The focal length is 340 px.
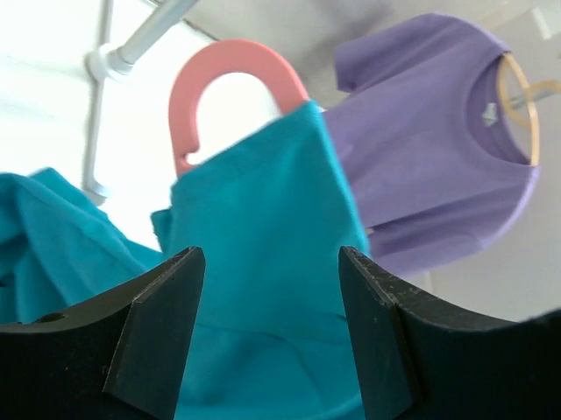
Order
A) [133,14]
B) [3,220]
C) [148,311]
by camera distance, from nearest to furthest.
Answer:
1. [148,311]
2. [3,220]
3. [133,14]

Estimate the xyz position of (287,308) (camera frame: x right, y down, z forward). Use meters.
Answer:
(0.002, 0.052, 0.190)

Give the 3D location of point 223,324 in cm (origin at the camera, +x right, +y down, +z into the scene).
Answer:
(-3.5, 6.3, 19.8)

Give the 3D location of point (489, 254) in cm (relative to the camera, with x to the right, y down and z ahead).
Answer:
(42.9, 8.1, 70.6)

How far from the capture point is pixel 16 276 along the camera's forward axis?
296 millimetres

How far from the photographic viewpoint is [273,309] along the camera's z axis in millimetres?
192

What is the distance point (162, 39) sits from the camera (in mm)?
550

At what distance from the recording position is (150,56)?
523 millimetres

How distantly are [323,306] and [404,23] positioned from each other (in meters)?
0.65

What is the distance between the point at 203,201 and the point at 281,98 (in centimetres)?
6.9

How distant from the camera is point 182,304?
120mm

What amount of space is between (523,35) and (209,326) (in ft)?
2.78

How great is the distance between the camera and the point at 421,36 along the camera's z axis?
0.62 m

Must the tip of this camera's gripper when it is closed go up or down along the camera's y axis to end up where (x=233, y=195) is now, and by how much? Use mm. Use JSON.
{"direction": "up", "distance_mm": 27}

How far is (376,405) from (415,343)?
4.1 cm

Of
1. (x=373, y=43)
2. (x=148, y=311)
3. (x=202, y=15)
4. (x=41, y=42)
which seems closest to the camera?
(x=148, y=311)

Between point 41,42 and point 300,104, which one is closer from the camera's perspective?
point 300,104

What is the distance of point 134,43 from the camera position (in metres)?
0.41

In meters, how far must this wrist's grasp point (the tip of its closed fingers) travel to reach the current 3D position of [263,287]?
0.05

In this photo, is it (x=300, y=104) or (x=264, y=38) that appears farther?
(x=264, y=38)

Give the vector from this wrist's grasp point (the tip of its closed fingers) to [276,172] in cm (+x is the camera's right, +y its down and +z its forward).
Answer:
(0.2, -3.8, 3.1)

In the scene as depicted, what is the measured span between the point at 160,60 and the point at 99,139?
20.0cm

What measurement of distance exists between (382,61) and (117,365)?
72.6 centimetres

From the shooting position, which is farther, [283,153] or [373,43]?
[373,43]

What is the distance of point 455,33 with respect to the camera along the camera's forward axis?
1.934ft

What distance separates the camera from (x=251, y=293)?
0.638 ft

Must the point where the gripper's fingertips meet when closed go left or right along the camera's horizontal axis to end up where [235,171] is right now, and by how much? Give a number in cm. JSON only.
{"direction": "left", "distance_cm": 2.0}
